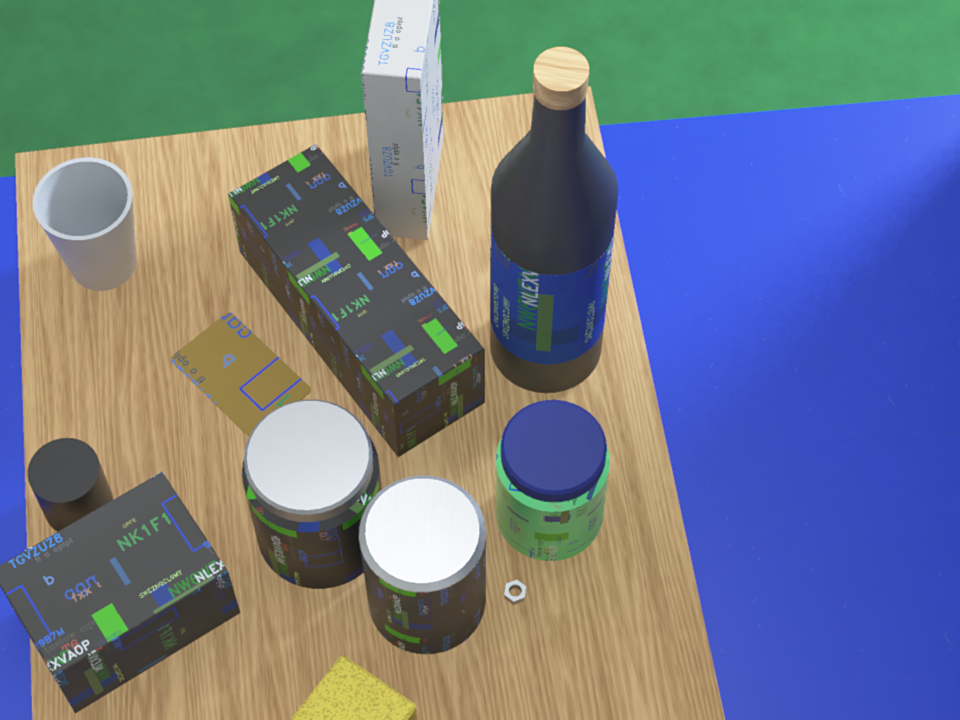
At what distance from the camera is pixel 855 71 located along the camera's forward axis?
219.7cm

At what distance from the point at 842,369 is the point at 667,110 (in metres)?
0.923

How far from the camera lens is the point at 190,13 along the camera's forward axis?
88.20 inches

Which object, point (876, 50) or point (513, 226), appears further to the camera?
point (876, 50)

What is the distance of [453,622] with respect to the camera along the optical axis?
1.155 metres

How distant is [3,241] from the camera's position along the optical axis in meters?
1.346

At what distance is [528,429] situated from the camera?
3.801 ft

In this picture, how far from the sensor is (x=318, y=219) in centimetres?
126.4

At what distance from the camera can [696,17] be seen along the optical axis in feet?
7.336

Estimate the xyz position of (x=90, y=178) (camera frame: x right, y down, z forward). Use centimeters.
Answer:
(-26.2, -12.2, 129.4)

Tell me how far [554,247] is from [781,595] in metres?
0.275

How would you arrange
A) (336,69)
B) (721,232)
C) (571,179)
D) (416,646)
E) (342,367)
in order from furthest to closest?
(336,69), (721,232), (342,367), (416,646), (571,179)

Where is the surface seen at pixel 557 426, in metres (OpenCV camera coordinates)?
(0.047, 0.040, 1.159)

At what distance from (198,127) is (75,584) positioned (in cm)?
109.2

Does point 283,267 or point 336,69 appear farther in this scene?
point 336,69

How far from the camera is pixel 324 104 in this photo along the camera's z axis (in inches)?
85.66

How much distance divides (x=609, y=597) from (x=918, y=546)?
0.202m
